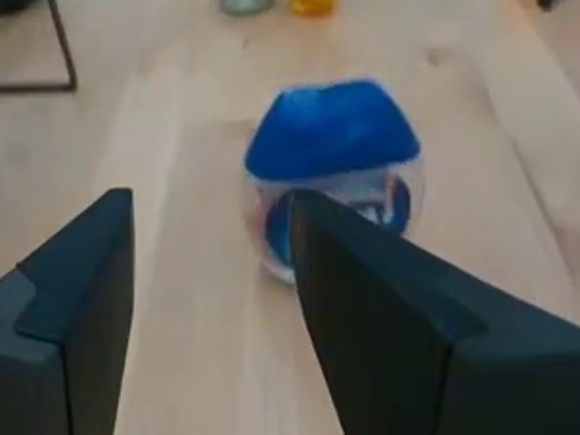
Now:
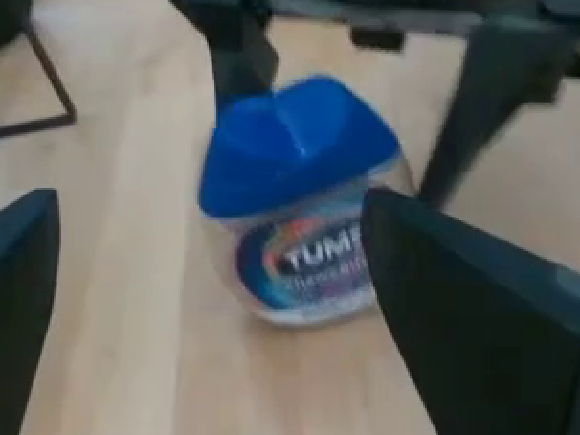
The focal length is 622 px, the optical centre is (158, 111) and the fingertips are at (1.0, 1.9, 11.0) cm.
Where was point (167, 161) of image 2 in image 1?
[155, 136]
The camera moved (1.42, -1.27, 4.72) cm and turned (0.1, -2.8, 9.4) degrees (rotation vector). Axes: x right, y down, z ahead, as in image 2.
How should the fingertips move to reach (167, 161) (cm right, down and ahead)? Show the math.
In image 1: (155, 136)
Lens distortion: small
Without the rotation = (155, 136) rotated by (-0.1, 2.8, -9.4) degrees = (189, 135)
Parallax in y = 135 − 161 = -26 px
Pixels from centre = 135 − 111 = 24 px
Depth = (focal length × move down − pixels from centre × move ahead) ÷ parallax = (622 × (-1.27) − 24 × 4.72) ÷ (-26) = (-789.94 − 113.28) ÷ (-26) = -903.22 ÷ (-26) = 34.7 cm
Right of the camera = (x − centre x) × depth ÷ focal length = (167 − 158) × 34.7 ÷ 622 = 0.5 cm
Down from the camera = (y − centre y) × depth ÷ focal length = (161 − 111) × 34.7 ÷ 622 = 2.8 cm
Offset = (right, down, depth) − fingertips = (0.5, 2.8, 34.7) − (1.0, 1.9, 11.0) = (-0.5, 0.9, 23.7) cm
Between the fingers? no
